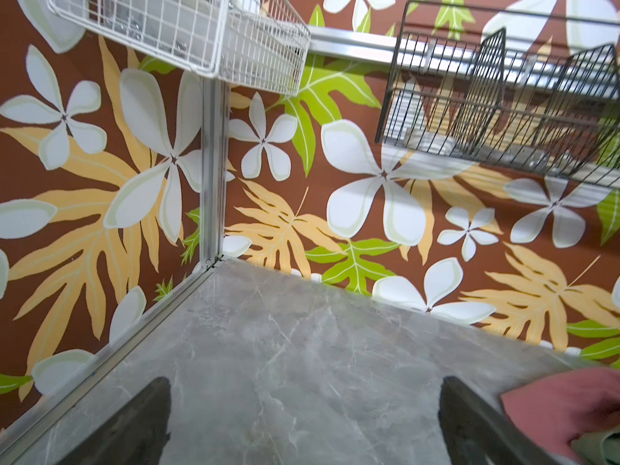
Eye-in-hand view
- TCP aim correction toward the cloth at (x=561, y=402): Right by 335 millimetres and down by 246 millimetres
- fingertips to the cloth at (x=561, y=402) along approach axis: 160 millimetres
